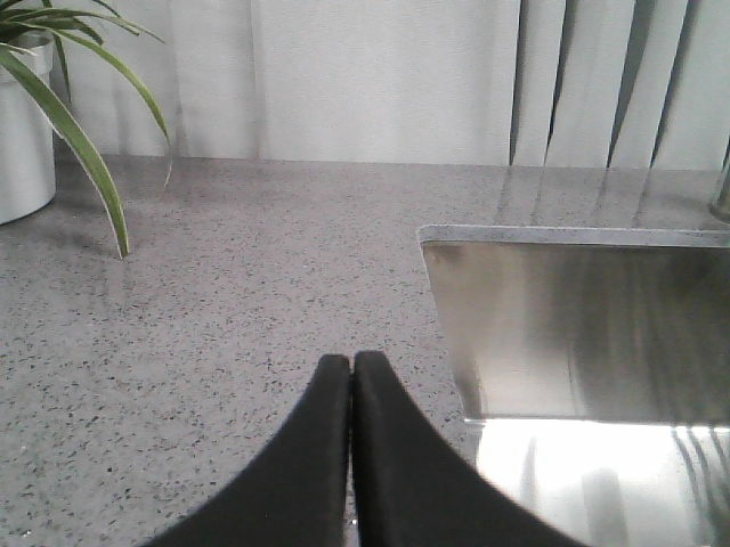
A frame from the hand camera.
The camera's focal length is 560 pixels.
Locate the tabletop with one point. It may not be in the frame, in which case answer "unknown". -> (228, 285)
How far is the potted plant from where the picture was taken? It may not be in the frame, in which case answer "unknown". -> The estimated depth of the potted plant from the camera is 0.383 m.
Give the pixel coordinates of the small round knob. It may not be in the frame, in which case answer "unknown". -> unknown
